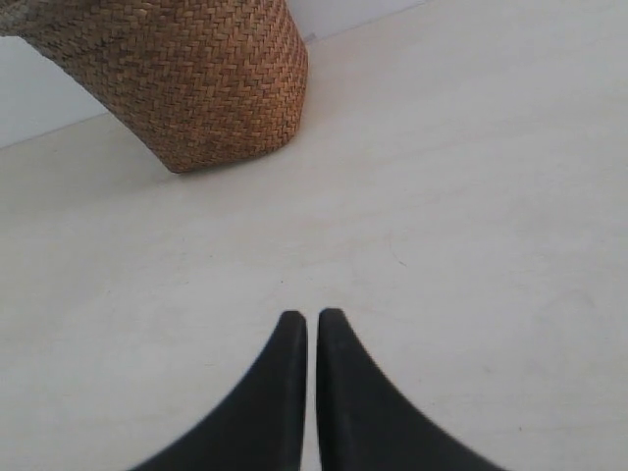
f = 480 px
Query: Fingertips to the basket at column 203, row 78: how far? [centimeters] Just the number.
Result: 34.6
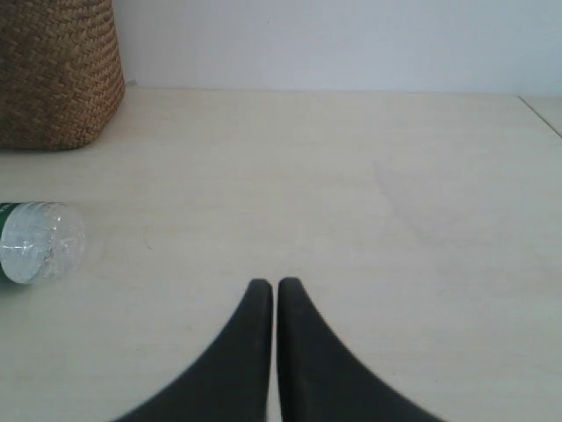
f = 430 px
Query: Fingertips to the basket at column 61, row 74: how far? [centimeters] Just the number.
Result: 43.4
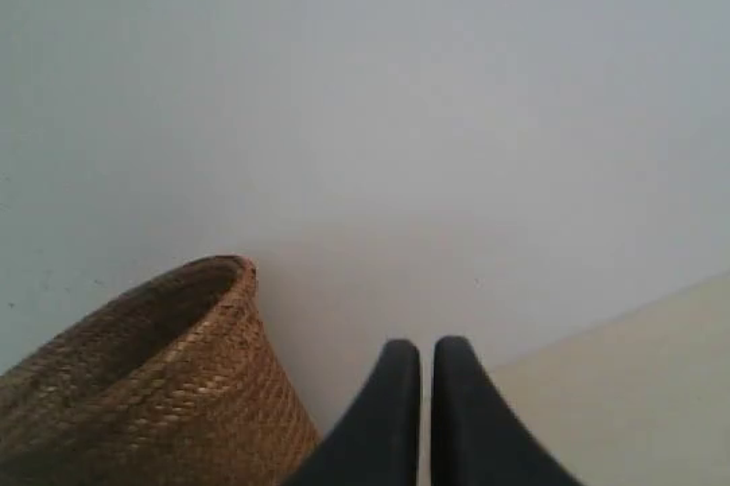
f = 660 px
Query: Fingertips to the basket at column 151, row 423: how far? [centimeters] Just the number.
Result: 39.4
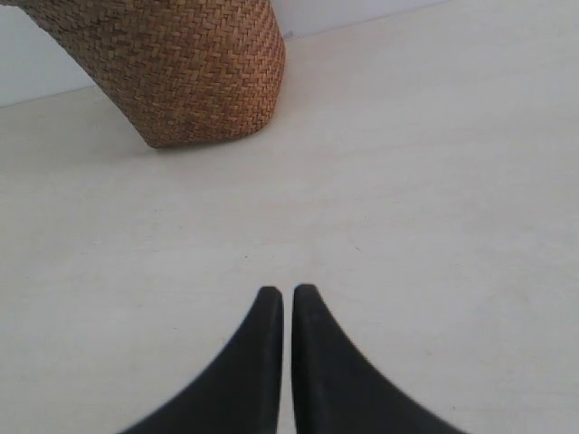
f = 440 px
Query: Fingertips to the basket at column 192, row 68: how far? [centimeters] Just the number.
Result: 35.0
